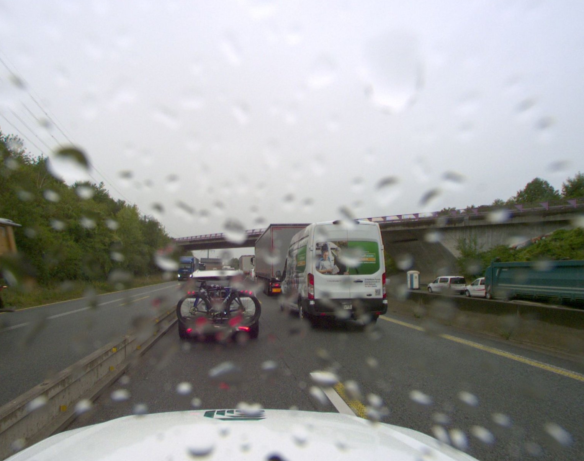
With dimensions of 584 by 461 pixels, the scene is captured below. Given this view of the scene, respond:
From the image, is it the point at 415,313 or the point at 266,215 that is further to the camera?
the point at 266,215

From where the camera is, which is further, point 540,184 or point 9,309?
point 540,184

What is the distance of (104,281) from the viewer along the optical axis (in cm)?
3125

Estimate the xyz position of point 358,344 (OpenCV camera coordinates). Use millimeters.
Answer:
(1491, 2690, 8972)

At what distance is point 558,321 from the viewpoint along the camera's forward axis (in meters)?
7.77

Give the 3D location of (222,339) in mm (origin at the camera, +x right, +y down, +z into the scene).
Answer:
(-1370, 2061, 6838)

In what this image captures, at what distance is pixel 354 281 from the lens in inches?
367

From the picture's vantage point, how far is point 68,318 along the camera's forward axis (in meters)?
11.0

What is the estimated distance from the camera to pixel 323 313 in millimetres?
9084

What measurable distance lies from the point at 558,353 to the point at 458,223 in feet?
155

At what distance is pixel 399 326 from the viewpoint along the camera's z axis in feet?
34.1

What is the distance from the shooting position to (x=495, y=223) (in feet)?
164

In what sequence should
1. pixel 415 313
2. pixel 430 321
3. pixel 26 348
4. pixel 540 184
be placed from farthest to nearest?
pixel 540 184
pixel 415 313
pixel 430 321
pixel 26 348

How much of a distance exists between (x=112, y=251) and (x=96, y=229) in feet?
13.5

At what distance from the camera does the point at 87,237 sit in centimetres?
3255

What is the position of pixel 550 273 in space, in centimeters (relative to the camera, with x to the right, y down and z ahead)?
(747, 134, 1247)

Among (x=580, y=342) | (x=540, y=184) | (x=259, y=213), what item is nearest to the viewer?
(x=580, y=342)

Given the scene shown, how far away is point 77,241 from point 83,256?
125 inches

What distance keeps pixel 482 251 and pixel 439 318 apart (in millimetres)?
43424

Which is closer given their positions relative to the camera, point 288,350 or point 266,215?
point 288,350

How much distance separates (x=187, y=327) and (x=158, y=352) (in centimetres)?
157

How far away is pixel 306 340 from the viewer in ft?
28.3

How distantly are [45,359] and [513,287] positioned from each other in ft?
46.3
